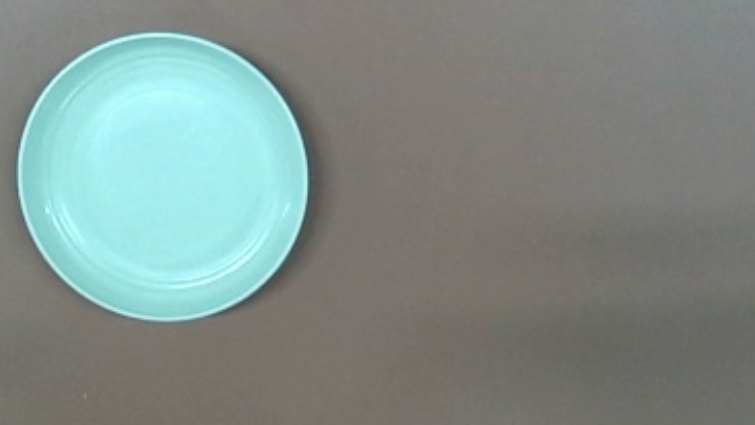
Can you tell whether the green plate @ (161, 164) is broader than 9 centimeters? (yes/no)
yes
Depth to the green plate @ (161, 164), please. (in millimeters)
The green plate @ (161, 164) sits about 564 millimeters away.
